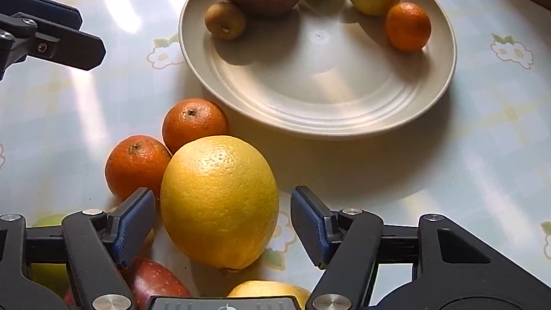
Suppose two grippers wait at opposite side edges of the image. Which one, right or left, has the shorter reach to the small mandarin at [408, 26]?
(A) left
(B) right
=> B
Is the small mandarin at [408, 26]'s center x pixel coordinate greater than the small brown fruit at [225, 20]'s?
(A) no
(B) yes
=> B
